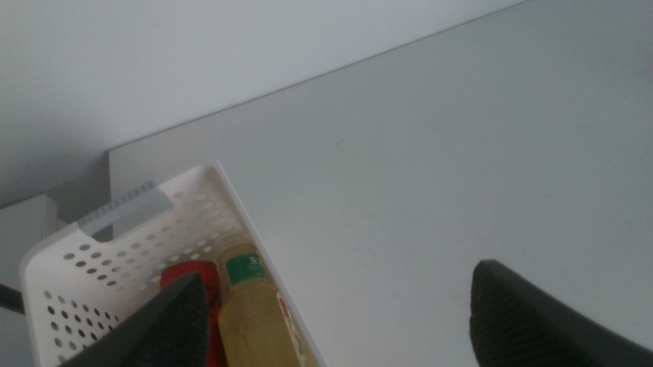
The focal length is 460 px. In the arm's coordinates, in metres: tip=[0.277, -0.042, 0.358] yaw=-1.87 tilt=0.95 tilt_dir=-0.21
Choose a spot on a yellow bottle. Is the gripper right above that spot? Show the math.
Yellow bottle: at (255, 321)
Where the gripper would land: below the picture
Gap right in the picture ~ -0.106 m
Gap up in the picture ~ 0.081 m
Picture right, in the arm's axes = (cos(yaw), sin(yaw)) = (cos(-1.87), sin(-1.87)) = (-0.295, -0.956)
Picture up, in the arm's axes = (-sin(yaw), cos(yaw)) = (0.956, -0.295)
Move = gap right * picture right + gap up * picture up = -0.106 * (-0.295, -0.956) + 0.081 * (0.956, -0.295) = (0.109, 0.077) m
Target = tip + move = (0.277, -0.042) + (0.109, 0.077) = (0.386, 0.035) m
Length of the move = sqrt(0.109**2 + 0.077**2) = 0.133 m
Lined up (within 0.02 m)? 0.133 >= 0.02, so no
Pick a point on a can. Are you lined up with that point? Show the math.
Can: at (212, 278)
Where the gripper would land: below the picture
Gap right in the picture ~ -0.157 m
Gap up in the picture ~ 0.132 m
Picture right, in the arm's axes = (cos(yaw), sin(yaw)) = (cos(-1.87), sin(-1.87)) = (-0.295, -0.956)
Picture up, in the arm's axes = (-sin(yaw), cos(yaw)) = (0.956, -0.295)
Move = gap right * picture right + gap up * picture up = -0.157 * (-0.295, -0.956) + 0.132 * (0.956, -0.295) = (0.173, 0.111) m
Target = tip + move = (0.277, -0.042) + (0.173, 0.111) = (0.450, 0.069) m
Length of the move = sqrt(0.173**2 + 0.111**2) = 0.206 m
Lined up (within 0.02 m)? 0.206 >= 0.02, so no
